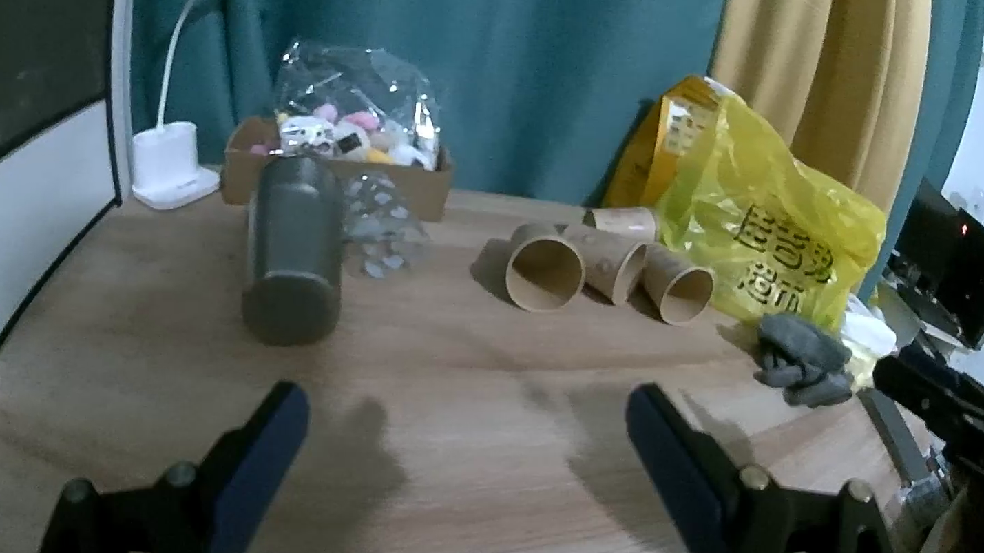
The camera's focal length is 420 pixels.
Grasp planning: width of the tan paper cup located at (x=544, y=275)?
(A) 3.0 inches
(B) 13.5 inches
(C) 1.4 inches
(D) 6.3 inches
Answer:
(A) 3.0 inches
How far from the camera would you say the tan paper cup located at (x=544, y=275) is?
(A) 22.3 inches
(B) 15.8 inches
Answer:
(B) 15.8 inches
